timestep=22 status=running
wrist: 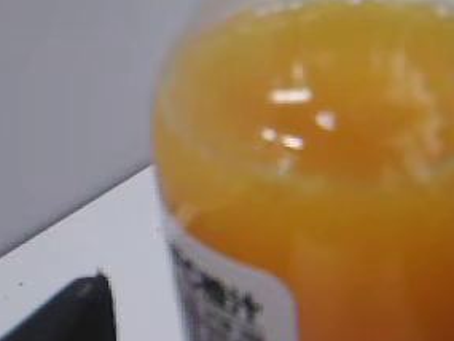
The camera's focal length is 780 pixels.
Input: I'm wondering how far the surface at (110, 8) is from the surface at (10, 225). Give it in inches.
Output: 3.4 inches.
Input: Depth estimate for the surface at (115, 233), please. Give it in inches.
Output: 10.9 inches.
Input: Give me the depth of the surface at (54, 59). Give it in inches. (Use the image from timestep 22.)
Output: 11.1 inches.
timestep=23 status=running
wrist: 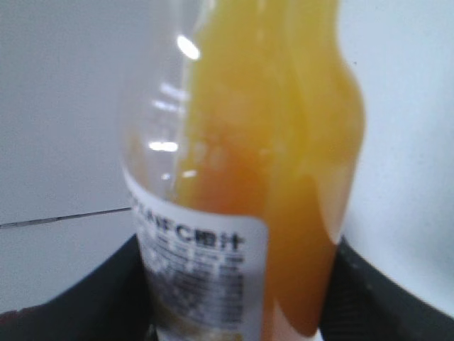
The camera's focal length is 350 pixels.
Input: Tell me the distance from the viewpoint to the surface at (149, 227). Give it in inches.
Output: 2.8 inches.
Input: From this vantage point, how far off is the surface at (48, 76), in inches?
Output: 14.3 inches.
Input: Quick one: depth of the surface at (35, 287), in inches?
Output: 14.7 inches.
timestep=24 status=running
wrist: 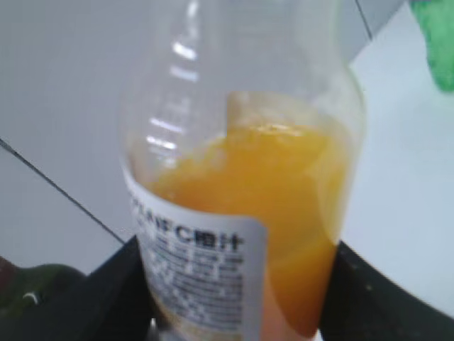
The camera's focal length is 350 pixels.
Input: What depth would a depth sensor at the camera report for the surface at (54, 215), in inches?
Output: 15.1 inches.
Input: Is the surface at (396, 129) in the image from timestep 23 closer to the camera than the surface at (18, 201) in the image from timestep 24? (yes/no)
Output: Yes.
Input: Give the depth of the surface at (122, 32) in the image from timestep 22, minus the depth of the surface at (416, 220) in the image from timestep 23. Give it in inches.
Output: 3.6 inches.
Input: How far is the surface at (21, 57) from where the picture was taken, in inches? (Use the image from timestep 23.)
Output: 13.9 inches.
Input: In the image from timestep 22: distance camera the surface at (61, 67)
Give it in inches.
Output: 11.2 inches.
